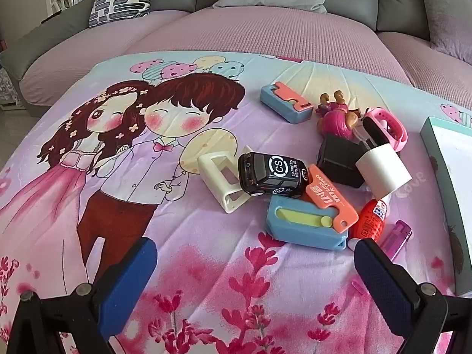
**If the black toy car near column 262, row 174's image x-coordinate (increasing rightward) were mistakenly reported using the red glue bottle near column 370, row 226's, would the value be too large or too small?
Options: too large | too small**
too large

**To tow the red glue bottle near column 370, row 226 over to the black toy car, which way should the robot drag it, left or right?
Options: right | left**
left

